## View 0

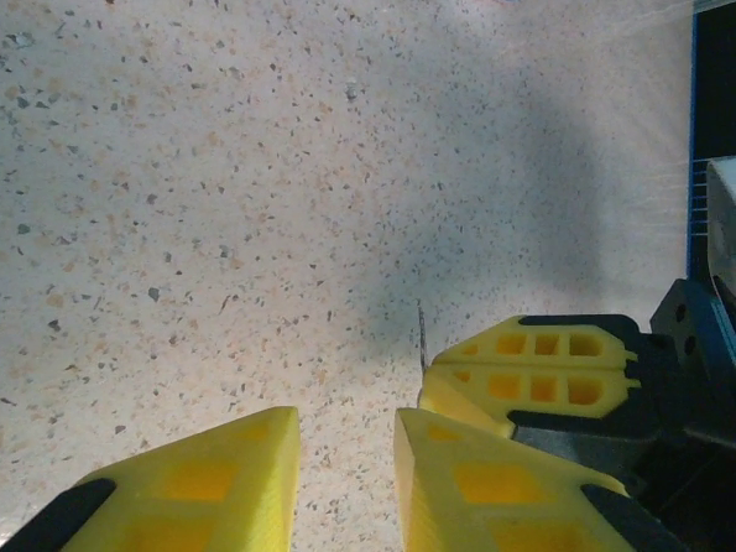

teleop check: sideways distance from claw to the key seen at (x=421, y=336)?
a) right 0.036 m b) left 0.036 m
a
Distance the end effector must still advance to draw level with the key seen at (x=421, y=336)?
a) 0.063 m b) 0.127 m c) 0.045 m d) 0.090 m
b
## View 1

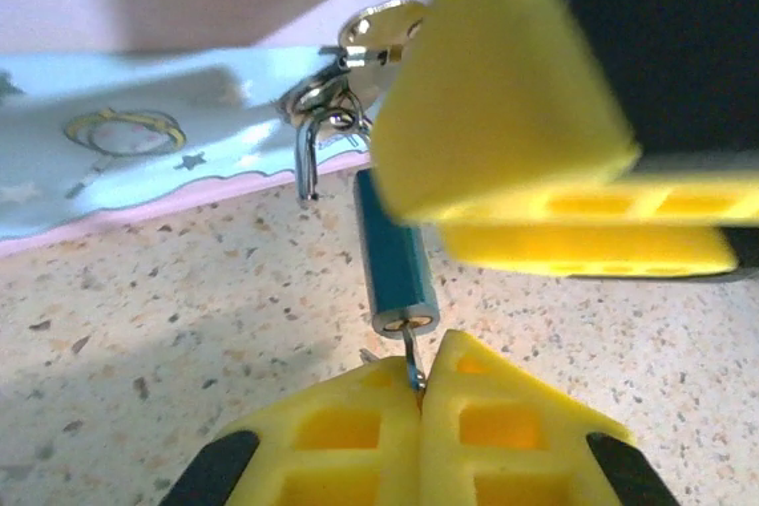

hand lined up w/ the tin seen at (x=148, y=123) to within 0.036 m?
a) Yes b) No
b
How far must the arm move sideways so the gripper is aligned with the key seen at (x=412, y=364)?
Left 0.001 m.
